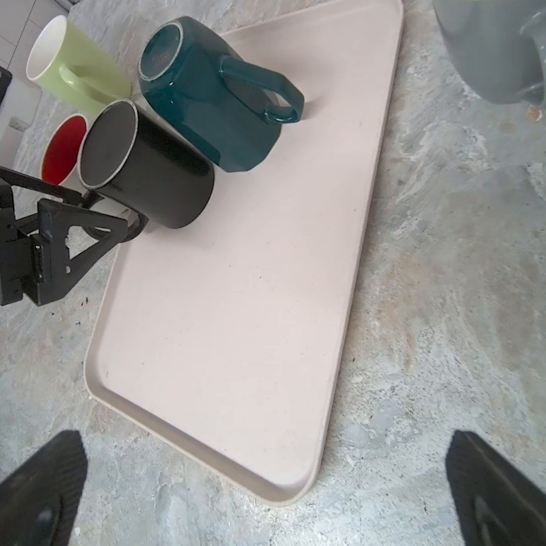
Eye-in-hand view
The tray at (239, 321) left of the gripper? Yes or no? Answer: Yes.
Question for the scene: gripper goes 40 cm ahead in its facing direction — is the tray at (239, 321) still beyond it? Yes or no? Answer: No.
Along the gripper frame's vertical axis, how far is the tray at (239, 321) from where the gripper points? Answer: Down 11.4 cm.
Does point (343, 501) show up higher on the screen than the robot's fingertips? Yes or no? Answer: No.
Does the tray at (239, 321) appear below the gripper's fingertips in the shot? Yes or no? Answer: No.
